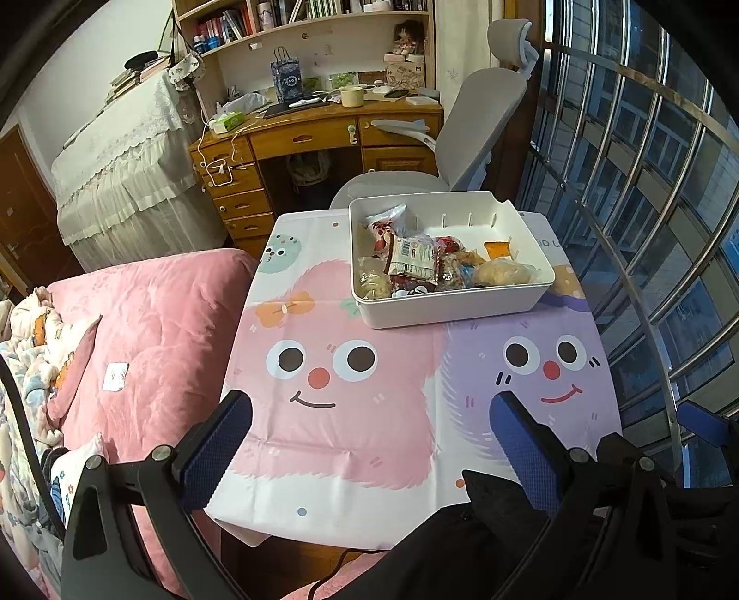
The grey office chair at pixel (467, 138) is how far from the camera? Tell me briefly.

Its depth is about 64.4 cm.

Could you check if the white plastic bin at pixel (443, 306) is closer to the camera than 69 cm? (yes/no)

Yes.

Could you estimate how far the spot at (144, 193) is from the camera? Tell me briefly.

I'd estimate 106.6 cm.

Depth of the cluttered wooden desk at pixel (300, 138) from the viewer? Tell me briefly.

Roughly 103.8 cm from the viewpoint.

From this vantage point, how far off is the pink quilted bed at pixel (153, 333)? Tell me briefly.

Close to 65.4 cm.

